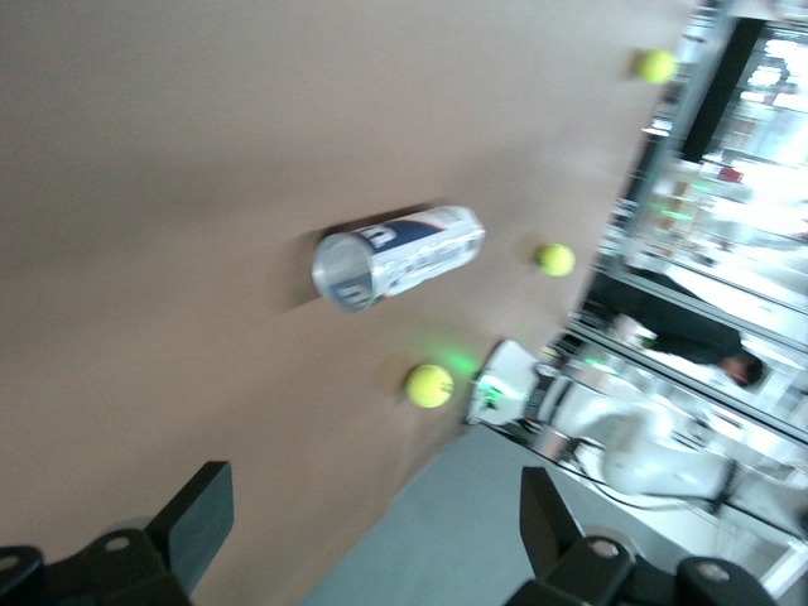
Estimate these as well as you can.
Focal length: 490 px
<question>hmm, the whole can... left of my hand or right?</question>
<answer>Left.</answer>
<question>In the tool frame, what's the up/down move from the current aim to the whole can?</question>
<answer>7.6 cm up.</answer>
